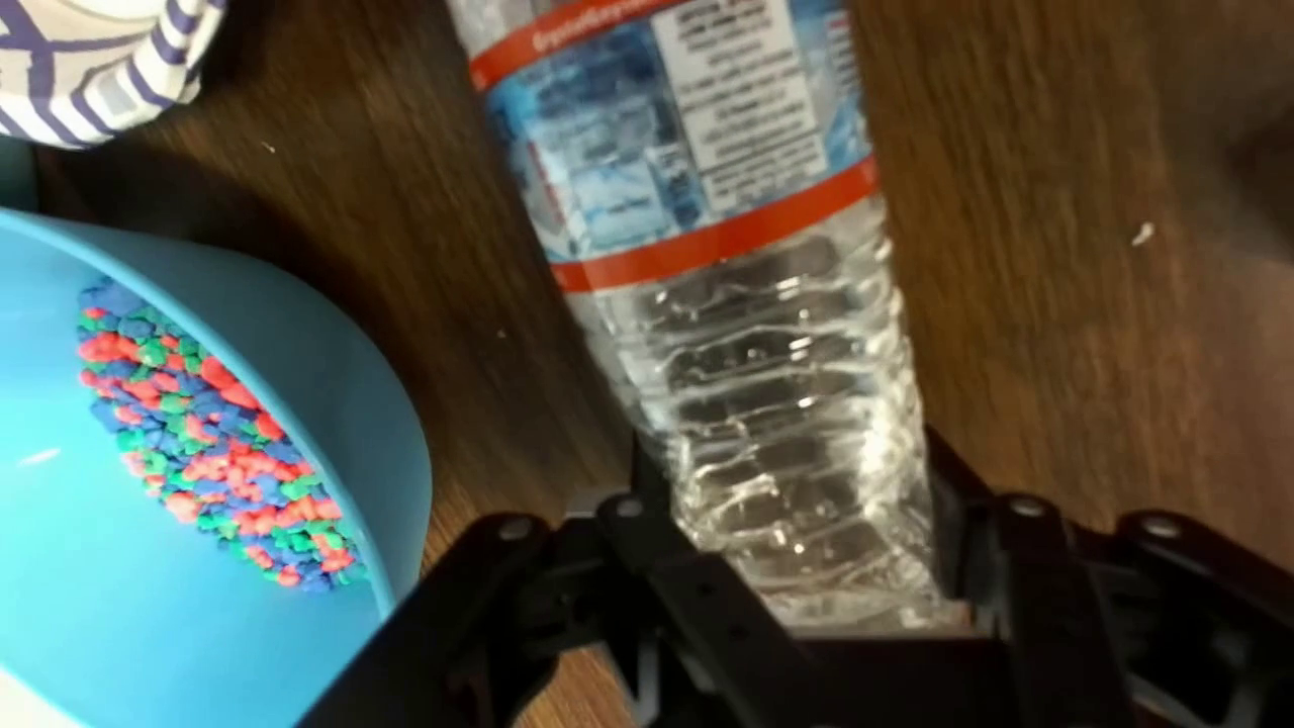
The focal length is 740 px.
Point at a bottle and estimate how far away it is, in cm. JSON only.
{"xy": [698, 216], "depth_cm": 11.2}
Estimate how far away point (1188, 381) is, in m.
0.16
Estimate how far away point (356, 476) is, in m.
0.17
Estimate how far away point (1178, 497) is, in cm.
16.9
